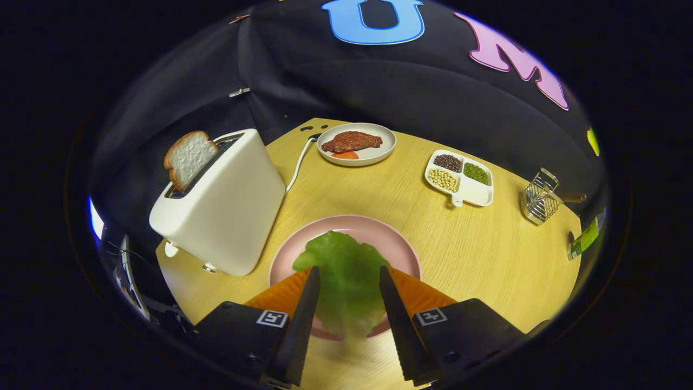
Q1. How far away does the spot at column 329, row 105 sit from the point where this was shot? Report lengths in meters. Roughly is fine.
A1. About 0.59 m.

Q2. Looking from the camera, how much further away is the spot at column 391, row 80 than the spot at column 306, row 278? Report lengths in meters. Roughly is fine.
A2. About 0.27 m.

Q3. i need the depth for the spot at column 484, row 222
Report lengths in meters. Roughly is fine.
A3. About 0.25 m.

Q4. Please identify which of the spot at column 354, row 143 and the spot at column 443, row 272 is nearest the camera.
A4. The spot at column 443, row 272.

Q5. Work out how far the spot at column 210, row 169 is from the camera's viewpoint. Report lengths in meters. Roughly is fine.
A5. About 0.15 m.

